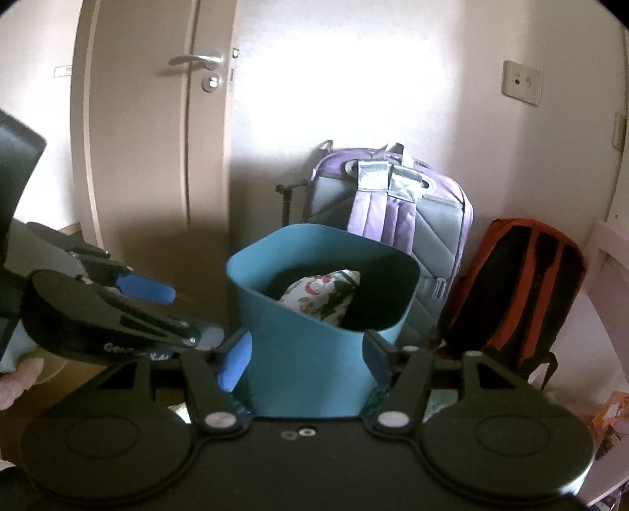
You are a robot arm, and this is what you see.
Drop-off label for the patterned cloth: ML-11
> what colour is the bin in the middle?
It's a muted teal blue.
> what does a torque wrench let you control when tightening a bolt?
How much torque is applied
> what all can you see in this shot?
A bin with patterned fabric in it, two backpacks, a door, a wall plate and parts of a robot gripper.
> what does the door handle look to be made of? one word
Metal
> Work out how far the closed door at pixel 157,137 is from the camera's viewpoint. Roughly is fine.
The closed door at pixel 157,137 sits 74 cm from the camera.
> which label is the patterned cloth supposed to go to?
It goes to ML-11.
